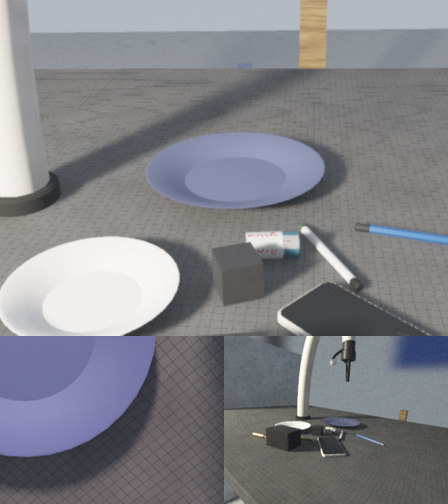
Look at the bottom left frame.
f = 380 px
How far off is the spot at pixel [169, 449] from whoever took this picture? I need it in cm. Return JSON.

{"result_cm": 36.5}

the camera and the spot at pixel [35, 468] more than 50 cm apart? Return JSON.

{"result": false}

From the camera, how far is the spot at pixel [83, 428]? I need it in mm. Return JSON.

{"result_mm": 330}

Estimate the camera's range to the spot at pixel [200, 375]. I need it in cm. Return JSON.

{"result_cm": 34.0}

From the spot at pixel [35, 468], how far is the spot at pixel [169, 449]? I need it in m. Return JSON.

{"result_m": 0.127}

